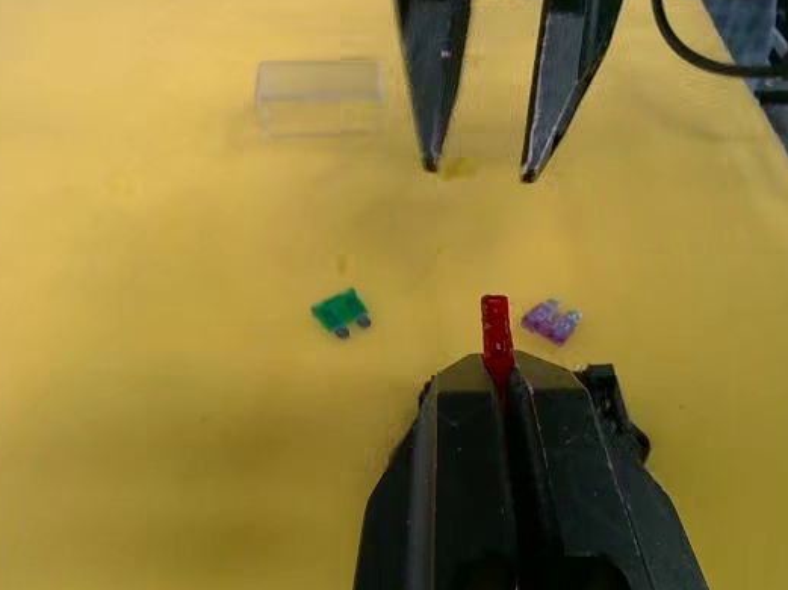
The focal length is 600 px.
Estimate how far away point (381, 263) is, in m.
0.247
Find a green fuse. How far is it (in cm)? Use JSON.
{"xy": [344, 307], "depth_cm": 22.9}
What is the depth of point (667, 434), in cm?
19.5
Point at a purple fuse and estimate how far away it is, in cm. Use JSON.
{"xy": [536, 319], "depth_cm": 22.4}
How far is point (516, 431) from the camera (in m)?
0.076
